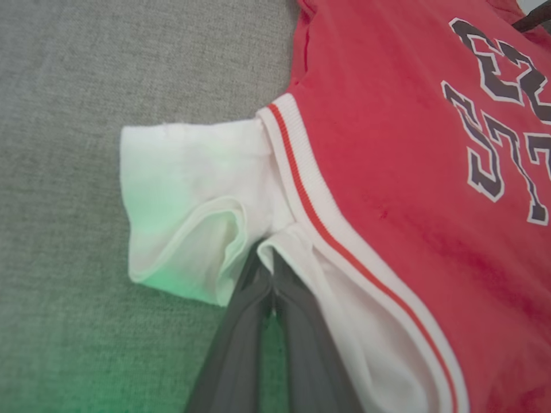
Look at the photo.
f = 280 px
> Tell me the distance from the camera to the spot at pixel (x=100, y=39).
About 0.100m
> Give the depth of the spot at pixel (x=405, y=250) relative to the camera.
About 0.105m
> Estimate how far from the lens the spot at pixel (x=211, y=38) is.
About 0.114m
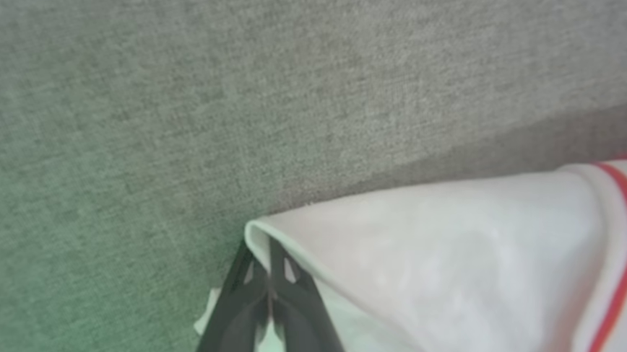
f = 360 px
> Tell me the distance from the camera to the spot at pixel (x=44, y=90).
About 0.062m
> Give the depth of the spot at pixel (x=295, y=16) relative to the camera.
About 0.073m
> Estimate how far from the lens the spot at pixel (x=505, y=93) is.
About 0.093m
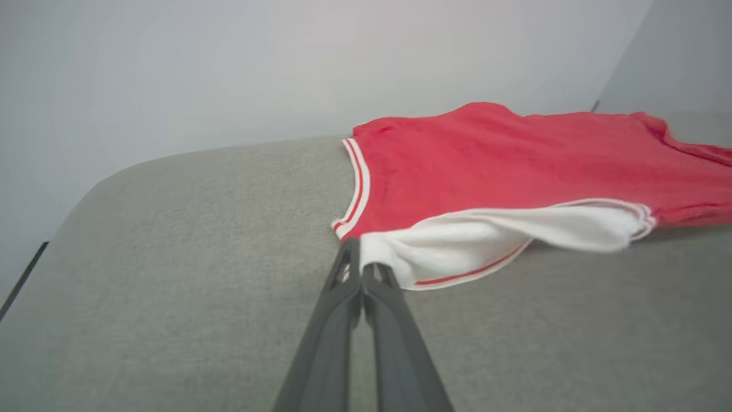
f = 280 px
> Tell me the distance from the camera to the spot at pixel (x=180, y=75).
About 0.441m
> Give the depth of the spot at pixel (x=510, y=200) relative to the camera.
About 0.258m
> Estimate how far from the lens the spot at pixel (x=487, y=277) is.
About 0.215m
